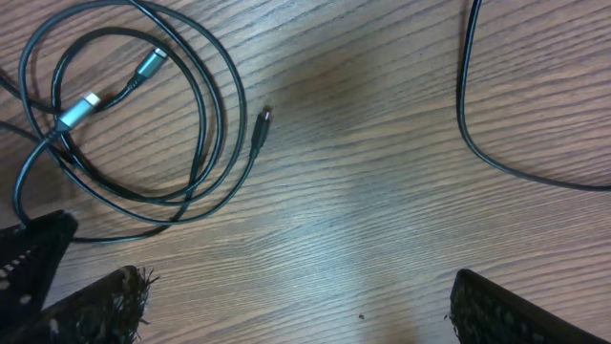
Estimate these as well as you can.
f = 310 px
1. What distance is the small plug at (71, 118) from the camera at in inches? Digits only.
9.4
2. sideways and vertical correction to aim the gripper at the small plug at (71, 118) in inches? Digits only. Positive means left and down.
7.2, -0.3
